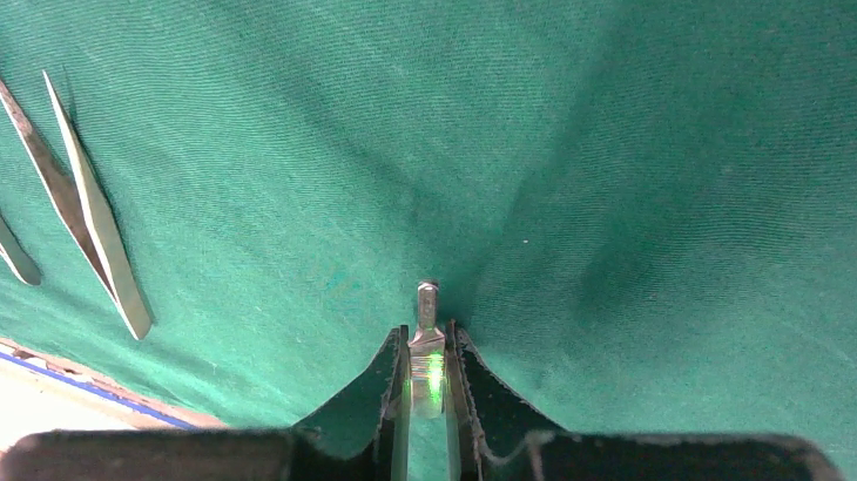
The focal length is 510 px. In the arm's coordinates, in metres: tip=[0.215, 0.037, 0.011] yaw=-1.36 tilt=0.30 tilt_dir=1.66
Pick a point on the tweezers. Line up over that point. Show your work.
Tweezers: at (79, 200)
Going straight down, the gripper lands at: (428, 337)
Error right in the image ~ -0.117 m
Error up in the image ~ 0.021 m
Image right, in the arm's axes = (cos(yaw), sin(yaw)) = (cos(-1.36), sin(-1.36)) = (0.209, -0.978)
Image up, in the arm's axes = (-sin(yaw), cos(yaw)) = (0.978, 0.209)
Move = error right * image right + error up * image up = -0.117 * (0.209, -0.978) + 0.021 * (0.978, 0.209) = (-0.004, 0.119) m
Target = tip + move = (0.215, 0.037) + (-0.004, 0.119) = (0.211, 0.156) m
Distance to move = sqrt((-0.004)**2 + 0.119**2) = 0.119 m
Lined up to begin with (within 0.02 m)? 0.119 >= 0.02, so no
